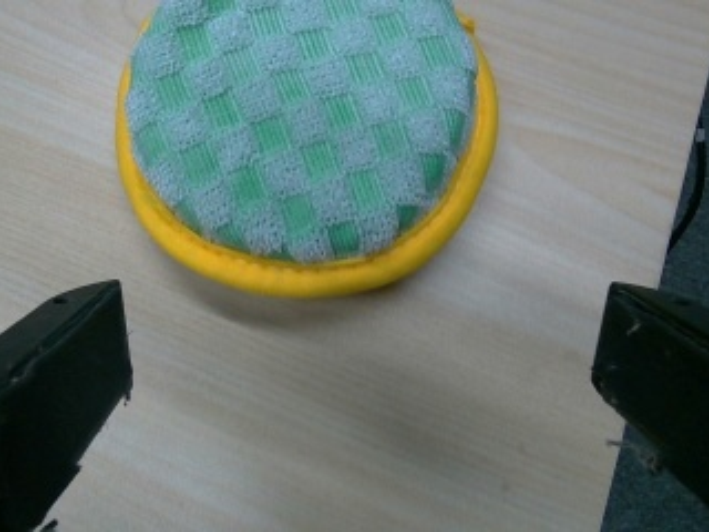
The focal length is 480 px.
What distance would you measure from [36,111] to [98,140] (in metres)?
0.03

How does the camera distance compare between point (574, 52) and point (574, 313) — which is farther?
point (574, 52)

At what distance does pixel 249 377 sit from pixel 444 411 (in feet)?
0.19

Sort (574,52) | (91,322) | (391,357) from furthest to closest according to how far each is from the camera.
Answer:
(574,52) > (391,357) > (91,322)

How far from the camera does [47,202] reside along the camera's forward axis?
0.501 ft

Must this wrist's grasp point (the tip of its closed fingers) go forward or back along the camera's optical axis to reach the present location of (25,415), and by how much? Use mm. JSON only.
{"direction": "back", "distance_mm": 54}

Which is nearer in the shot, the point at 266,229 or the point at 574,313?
the point at 266,229

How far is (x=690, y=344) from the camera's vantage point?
0.236 ft

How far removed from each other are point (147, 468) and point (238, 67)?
0.12 m

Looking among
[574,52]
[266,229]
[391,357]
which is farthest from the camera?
[574,52]

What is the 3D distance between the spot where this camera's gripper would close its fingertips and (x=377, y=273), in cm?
2.2

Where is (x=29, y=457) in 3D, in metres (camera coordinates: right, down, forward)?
(-0.042, 0.025, 0.059)

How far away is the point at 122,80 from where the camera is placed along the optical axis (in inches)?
5.69

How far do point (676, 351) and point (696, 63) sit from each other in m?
0.16

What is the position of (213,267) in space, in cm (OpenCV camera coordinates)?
(-3.9, 0.0, 13.1)

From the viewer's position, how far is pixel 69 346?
0.07 metres

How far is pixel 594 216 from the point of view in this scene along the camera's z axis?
0.537 ft

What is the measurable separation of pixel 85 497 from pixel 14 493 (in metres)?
0.09

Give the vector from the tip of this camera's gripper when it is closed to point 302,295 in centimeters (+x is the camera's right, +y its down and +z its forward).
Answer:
(-1.5, 0.0, 2.0)

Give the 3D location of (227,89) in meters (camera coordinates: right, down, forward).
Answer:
(-0.036, -0.050, 0.133)

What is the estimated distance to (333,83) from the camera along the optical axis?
13.5 centimetres

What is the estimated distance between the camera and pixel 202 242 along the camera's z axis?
132mm

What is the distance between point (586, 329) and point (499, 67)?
0.10 meters

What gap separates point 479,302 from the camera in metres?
0.15

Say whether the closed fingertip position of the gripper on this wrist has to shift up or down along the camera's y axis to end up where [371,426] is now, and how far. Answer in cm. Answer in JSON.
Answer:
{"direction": "down", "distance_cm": 3.9}

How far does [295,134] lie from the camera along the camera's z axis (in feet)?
0.43
